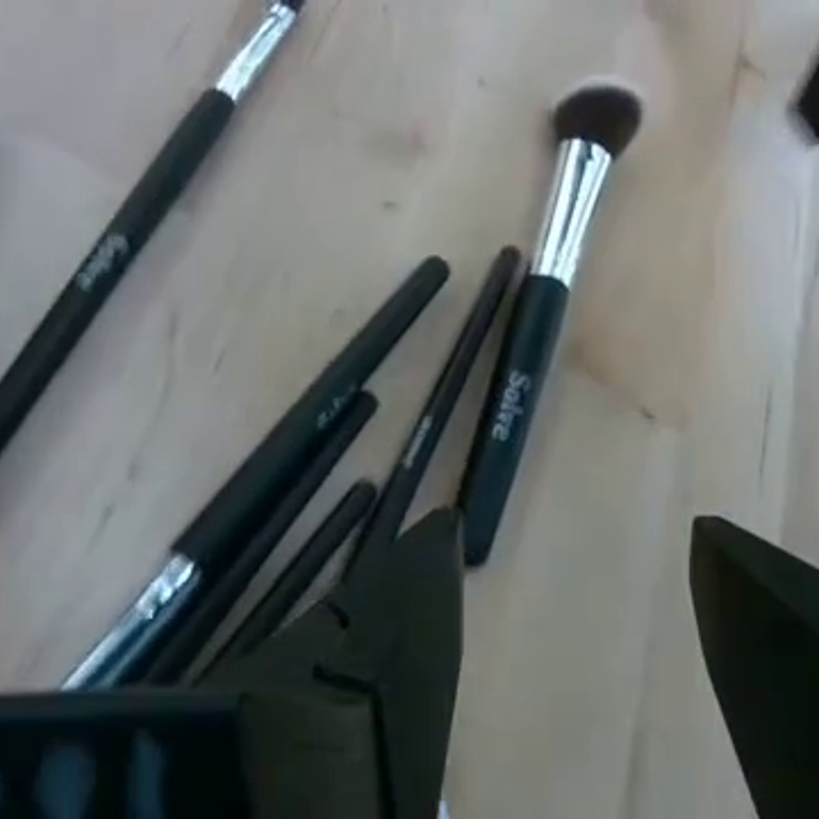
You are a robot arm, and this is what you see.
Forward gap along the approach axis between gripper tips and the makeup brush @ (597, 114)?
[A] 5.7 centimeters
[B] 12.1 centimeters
[B] 12.1 centimeters

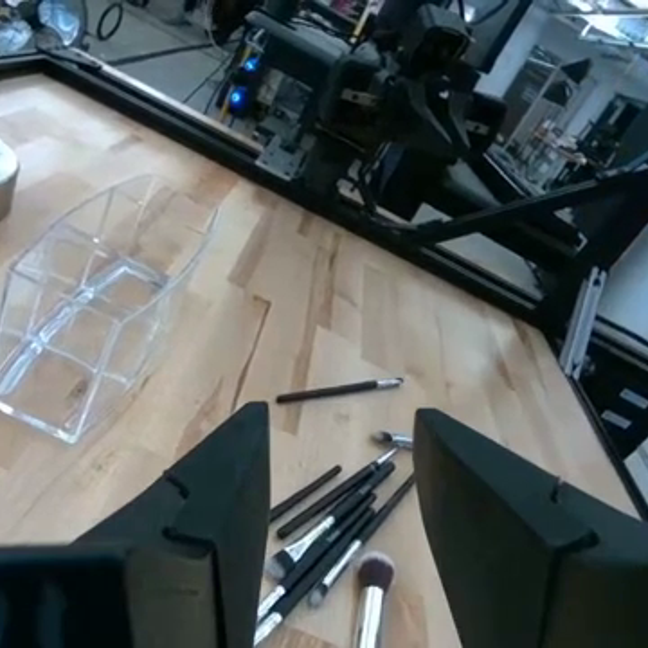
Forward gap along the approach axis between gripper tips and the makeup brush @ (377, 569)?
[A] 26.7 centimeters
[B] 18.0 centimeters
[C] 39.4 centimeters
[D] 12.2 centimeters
[D] 12.2 centimeters

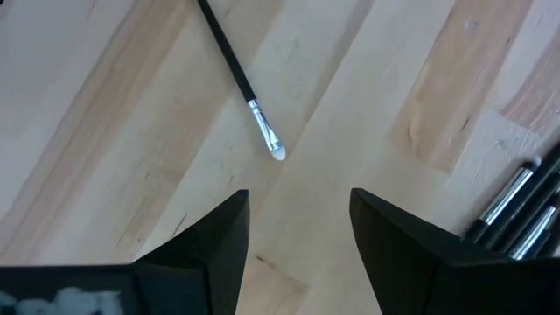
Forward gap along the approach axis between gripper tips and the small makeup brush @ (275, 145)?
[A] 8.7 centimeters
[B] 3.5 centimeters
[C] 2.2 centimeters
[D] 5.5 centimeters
[D] 5.5 centimeters

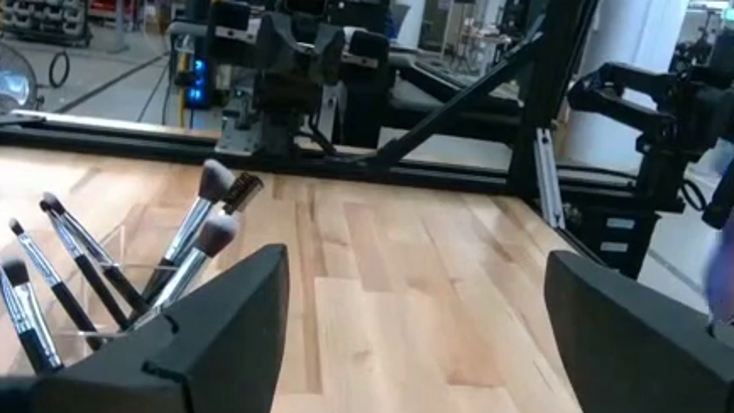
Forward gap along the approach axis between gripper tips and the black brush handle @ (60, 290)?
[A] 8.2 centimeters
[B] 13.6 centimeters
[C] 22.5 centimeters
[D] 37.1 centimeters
[B] 13.6 centimeters

